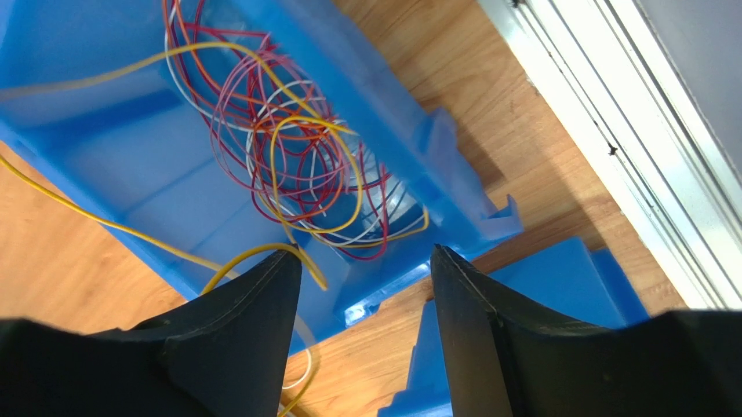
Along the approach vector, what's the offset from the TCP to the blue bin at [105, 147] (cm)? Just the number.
7.4

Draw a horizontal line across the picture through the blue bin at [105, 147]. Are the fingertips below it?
yes

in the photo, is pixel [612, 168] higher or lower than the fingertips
higher

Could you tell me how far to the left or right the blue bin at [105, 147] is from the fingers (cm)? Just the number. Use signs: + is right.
-14.5

